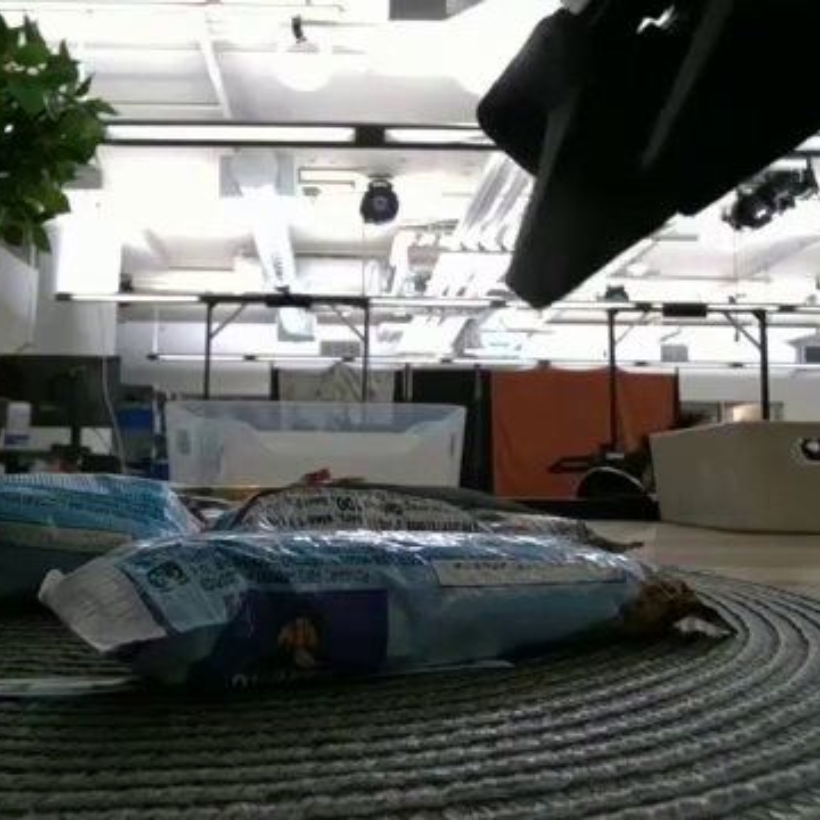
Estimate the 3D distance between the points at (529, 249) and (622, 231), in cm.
2.5
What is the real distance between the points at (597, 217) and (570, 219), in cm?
0.7
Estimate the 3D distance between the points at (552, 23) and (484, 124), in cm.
5.5
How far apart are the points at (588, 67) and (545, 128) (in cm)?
6.6
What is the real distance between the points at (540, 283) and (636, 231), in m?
0.03
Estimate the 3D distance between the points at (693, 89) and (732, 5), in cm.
1.4
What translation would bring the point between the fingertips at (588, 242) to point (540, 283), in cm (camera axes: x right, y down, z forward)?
-0.3, 0.4, 2.0
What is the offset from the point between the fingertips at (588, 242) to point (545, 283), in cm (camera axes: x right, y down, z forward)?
-0.2, 0.4, 2.0
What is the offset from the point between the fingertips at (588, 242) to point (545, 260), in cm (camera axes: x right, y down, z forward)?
-0.2, -0.1, 2.1
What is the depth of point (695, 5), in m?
0.18
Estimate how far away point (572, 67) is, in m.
0.18
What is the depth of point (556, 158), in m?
0.17
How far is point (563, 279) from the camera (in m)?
0.16
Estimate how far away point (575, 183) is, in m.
0.17
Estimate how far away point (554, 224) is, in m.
0.16
